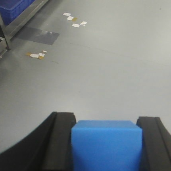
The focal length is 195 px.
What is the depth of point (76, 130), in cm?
9.7
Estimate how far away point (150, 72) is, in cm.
141.3
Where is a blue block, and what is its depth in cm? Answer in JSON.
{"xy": [106, 152], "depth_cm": 9.5}
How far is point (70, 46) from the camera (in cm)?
156.5
